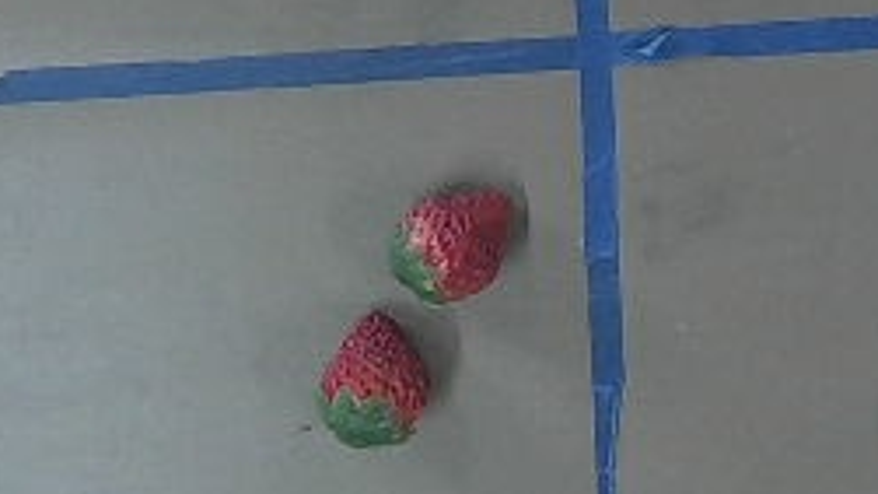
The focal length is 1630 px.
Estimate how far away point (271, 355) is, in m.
0.490
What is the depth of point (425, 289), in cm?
46.4
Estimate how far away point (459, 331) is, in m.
0.491
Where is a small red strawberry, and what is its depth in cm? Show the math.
Pixel: (376, 383)
Opposite edges: (344, 436), (408, 340)
Apparent size = √((408 - 344)² + (436 - 340)²) = 115 px
Physical size ≈ 3.4 cm
Distance from the camera = focal length · physical size / apparent size = 1630 · 3.4 / 115 = 48.2 cm
